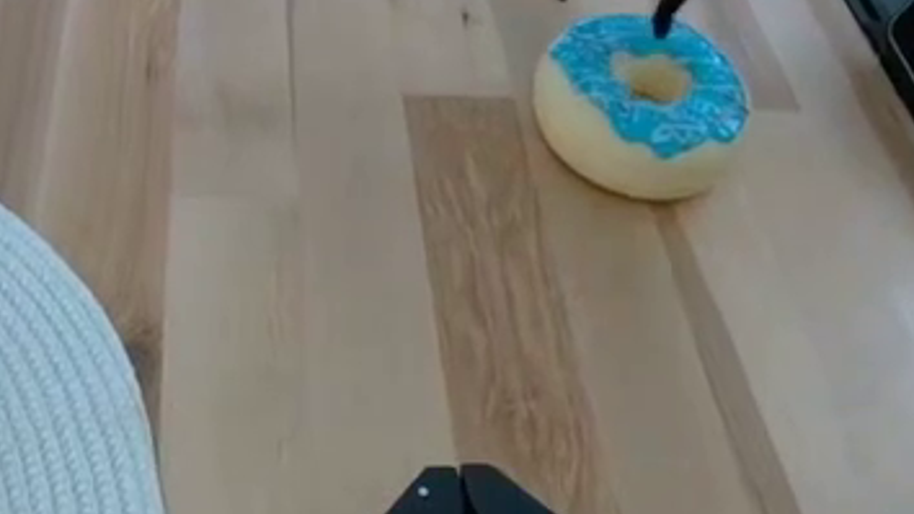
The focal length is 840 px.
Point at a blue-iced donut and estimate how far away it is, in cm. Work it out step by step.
Pixel: (636, 94)
Endpoints: (535, 107), (747, 107)
Span in the image = 747 - 535 = 212 px
Actual span: about 7.8 cm
Depth = focal length * actual span / span in the image = 840 * 7.8 / 212 = 30.9 cm
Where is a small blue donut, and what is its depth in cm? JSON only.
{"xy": [672, 130], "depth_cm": 30.2}
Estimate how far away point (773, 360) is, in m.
0.287
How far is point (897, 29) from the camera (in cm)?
37.5
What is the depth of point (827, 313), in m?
0.302
